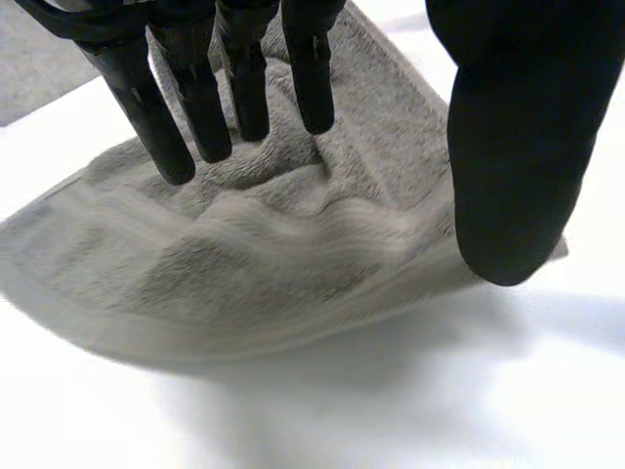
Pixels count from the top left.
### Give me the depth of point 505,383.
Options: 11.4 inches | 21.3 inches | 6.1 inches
6.1 inches

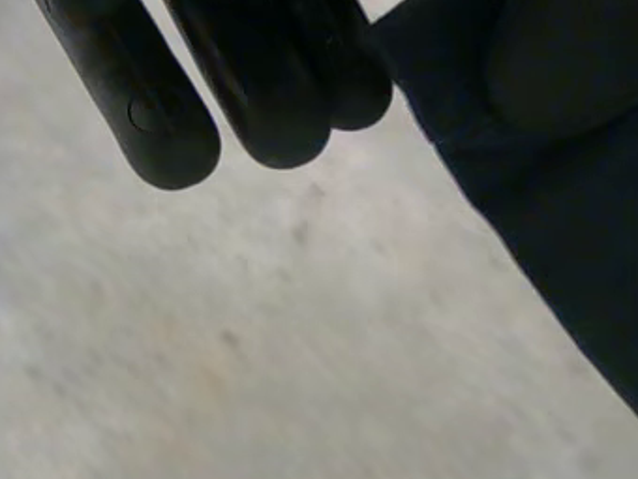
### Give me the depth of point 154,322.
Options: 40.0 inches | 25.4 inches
25.4 inches

